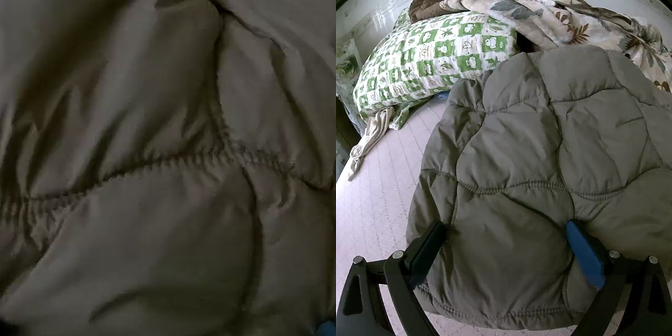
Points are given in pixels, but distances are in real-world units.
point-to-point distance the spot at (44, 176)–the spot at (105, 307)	3.4 cm
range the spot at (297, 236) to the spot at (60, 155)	6.3 cm
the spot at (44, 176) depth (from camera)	8.8 cm
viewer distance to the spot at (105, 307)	8.2 cm
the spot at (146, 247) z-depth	8.2 cm
